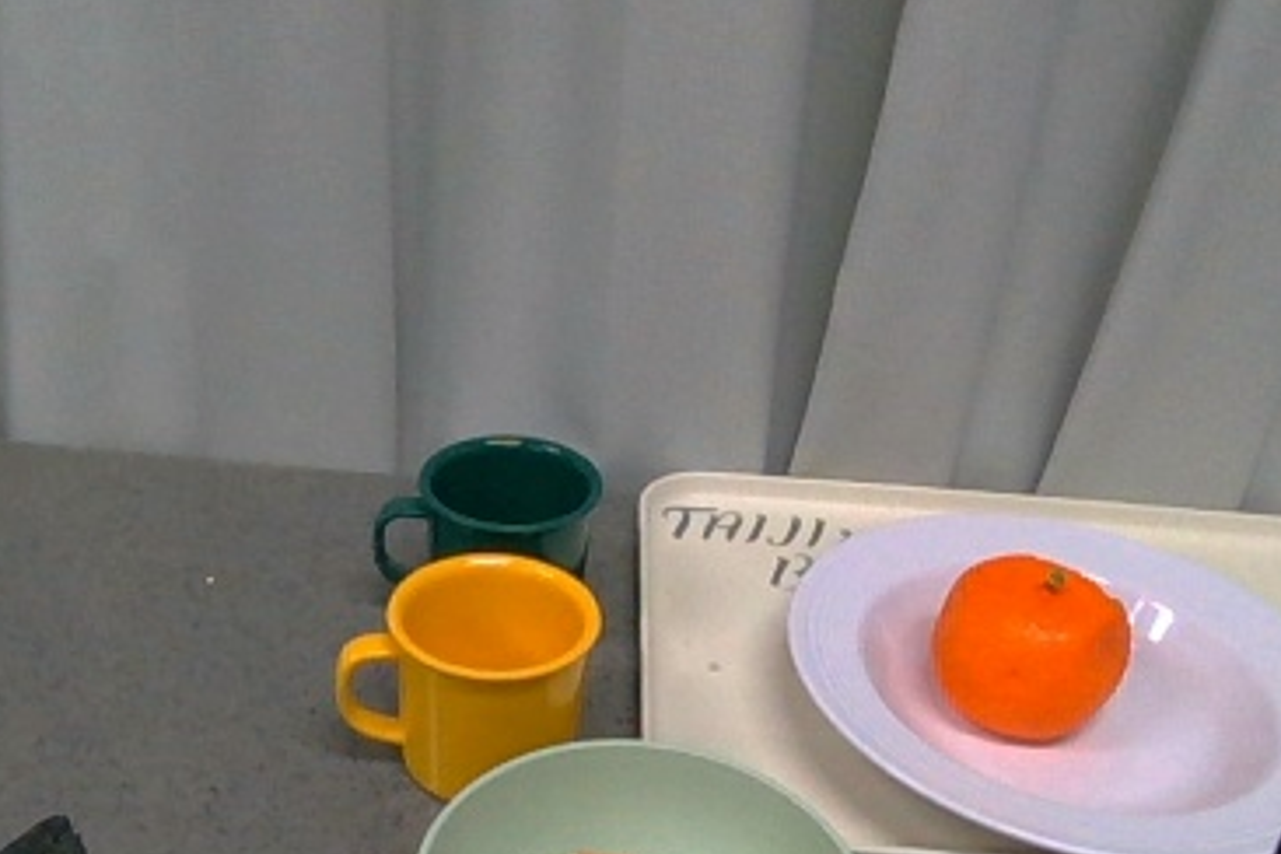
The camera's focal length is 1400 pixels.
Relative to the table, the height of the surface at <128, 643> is zero centimetres.
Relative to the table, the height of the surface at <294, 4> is twenty-four centimetres.
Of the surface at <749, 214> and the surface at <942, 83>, the surface at <942, 83> is higher.
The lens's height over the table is thirty-five centimetres.
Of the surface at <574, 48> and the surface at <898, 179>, the surface at <574, 48> is higher.
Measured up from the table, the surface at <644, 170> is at eighteen centimetres.
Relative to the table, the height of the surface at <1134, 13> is twenty-five centimetres.
